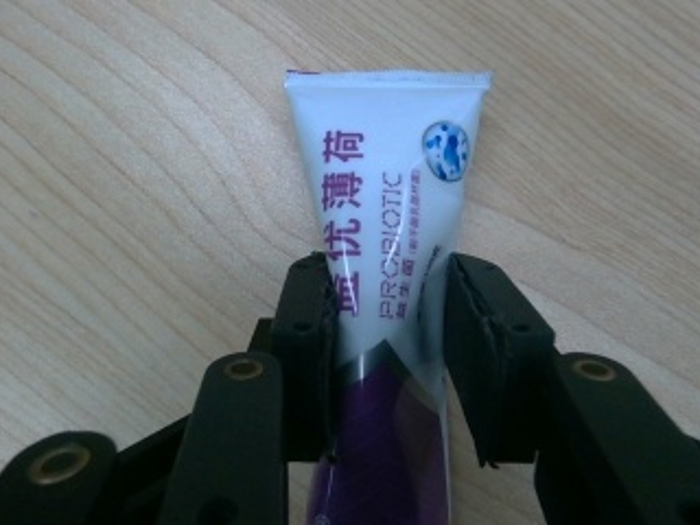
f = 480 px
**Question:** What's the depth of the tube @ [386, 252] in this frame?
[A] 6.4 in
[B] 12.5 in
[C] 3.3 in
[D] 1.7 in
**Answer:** [C] 3.3 in

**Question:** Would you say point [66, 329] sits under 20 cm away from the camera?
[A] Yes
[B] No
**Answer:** [A] Yes

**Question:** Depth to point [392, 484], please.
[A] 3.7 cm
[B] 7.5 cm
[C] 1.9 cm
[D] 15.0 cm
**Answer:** [B] 7.5 cm

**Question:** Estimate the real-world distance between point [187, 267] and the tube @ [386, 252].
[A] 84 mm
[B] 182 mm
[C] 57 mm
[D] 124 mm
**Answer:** [C] 57 mm

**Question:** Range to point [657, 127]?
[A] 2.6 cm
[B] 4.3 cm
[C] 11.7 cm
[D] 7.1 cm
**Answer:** [C] 11.7 cm

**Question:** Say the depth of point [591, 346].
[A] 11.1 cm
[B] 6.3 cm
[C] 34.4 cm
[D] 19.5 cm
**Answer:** [A] 11.1 cm

